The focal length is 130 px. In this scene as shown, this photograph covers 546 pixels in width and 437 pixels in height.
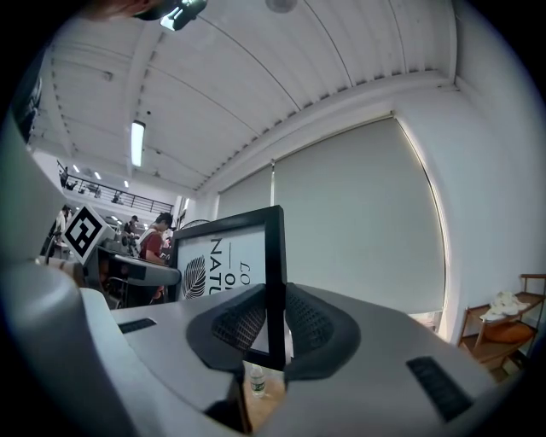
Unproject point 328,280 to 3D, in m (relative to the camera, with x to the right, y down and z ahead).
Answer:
(0.599, 0.692, 1.291)

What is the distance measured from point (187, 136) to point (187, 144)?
253mm

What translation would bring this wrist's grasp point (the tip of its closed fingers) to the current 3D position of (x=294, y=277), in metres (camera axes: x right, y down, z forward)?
(0.263, 0.714, 1.452)

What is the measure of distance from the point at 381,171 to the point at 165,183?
206.89 inches

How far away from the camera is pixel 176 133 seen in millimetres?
1909

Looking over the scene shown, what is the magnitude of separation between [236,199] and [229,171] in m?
0.714

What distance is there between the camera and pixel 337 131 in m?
1.609

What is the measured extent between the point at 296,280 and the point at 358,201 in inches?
47.16

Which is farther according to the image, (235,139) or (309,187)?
(235,139)

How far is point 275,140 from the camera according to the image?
207.5 cm

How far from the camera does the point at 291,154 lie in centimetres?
211.2

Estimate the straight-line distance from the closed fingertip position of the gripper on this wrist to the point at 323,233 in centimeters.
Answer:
149.2

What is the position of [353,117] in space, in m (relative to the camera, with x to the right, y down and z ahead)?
(1.094, -1.398, 1.358)

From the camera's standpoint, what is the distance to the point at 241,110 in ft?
5.564

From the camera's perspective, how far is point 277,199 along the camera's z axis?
2.068 m

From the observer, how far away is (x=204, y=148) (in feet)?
7.965

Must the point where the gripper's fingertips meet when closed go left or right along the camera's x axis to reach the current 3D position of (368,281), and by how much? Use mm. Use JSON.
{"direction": "right", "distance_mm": 936}

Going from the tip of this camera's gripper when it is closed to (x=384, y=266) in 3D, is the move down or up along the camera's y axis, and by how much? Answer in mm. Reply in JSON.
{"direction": "down", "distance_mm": 417}

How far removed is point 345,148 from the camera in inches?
59.20

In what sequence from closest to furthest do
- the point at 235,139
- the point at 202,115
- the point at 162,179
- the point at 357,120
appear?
the point at 357,120, the point at 202,115, the point at 235,139, the point at 162,179

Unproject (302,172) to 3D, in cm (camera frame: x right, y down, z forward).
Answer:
(41.9, -68.5, 187.7)

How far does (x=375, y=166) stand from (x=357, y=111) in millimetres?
829

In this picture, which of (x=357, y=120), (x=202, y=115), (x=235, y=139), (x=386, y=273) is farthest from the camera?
(x=235, y=139)

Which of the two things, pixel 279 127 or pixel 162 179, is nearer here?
pixel 279 127

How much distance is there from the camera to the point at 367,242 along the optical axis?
45.07 inches

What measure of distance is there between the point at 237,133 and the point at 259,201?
1.382 metres
